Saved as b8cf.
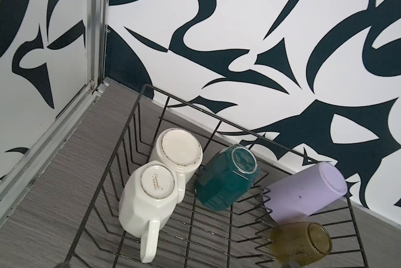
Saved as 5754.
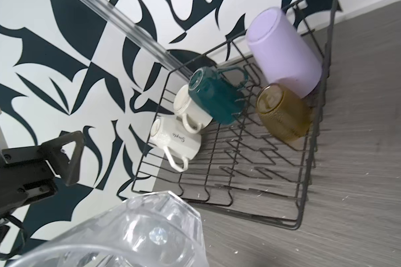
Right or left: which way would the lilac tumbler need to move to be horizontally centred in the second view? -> left
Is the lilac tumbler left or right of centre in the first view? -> right
